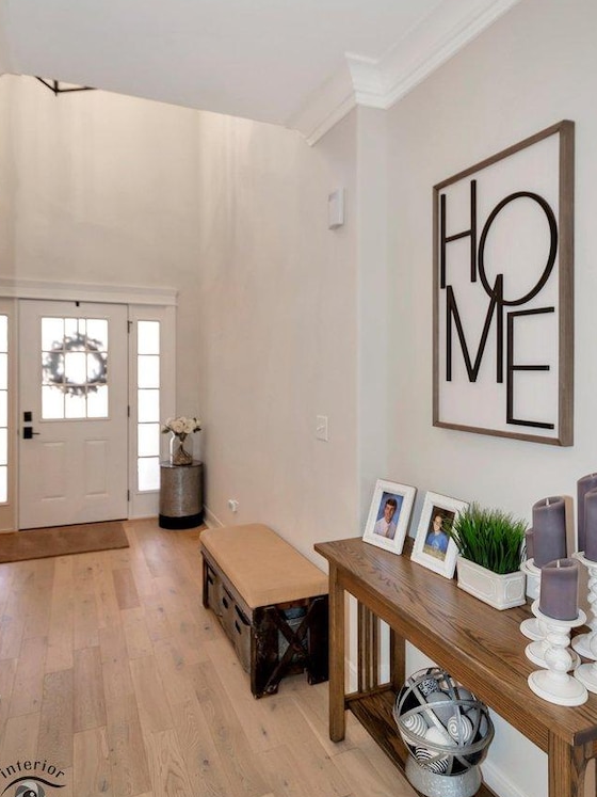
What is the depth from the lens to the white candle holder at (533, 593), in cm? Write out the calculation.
Edge pixels: (530, 558), (533, 641)
True span across the view ≈ 19.7 cm
Span in pixels = √((533 - 530)² + (641 - 558)²) = 83 px
Focal length ≈ 550 px
Distance = focal length · true span / span in pixels = 550 · 19.7 / 83 = 130.5 cm
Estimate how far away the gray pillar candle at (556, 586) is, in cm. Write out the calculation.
Edge pixels: (560, 559), (560, 621)
True span across the view ≈ 12.6 cm
Span in pixels = 621 - 559 = 62 px
Distance = focal length · true span / span in pixels = 550 · 12.6 / 62 = 111.8 cm
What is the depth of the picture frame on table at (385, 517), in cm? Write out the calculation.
Edge pixels: (397, 483), (381, 549)
True span across the view ≈ 25.7 cm
Span in pixels = √((397 - 381)² + (549 - 483)²) = 68 px
Distance = focal length · true span / span in pixels = 550 · 25.7 / 68 = 207.9 cm
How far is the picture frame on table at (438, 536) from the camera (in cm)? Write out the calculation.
Edge pixels: (447, 496), (431, 570)
True span across the view ≈ 25.5 cm
Span in pixels = √((447 - 431)² + (570 - 496)²) = 76 px
Distance = focal length · true span / span in pixels = 550 · 25.5 / 76 = 184.5 cm
